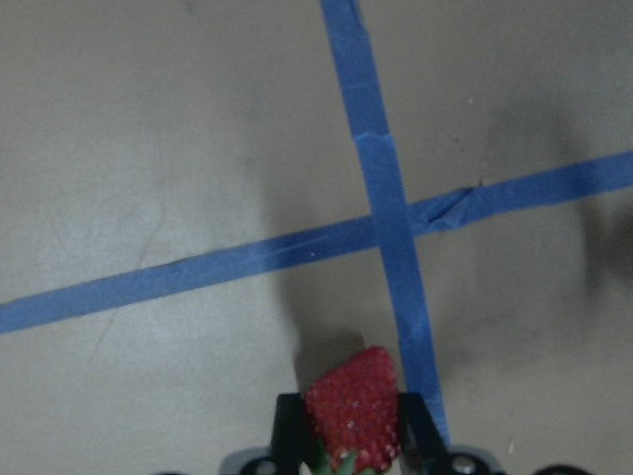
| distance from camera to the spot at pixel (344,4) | 126 millimeters |
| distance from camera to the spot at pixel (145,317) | 155 millimeters |
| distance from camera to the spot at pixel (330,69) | 131 millimeters |
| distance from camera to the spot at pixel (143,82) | 132 millimeters |
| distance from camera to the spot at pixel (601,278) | 150 millimeters |
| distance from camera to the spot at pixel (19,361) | 160 millimeters |
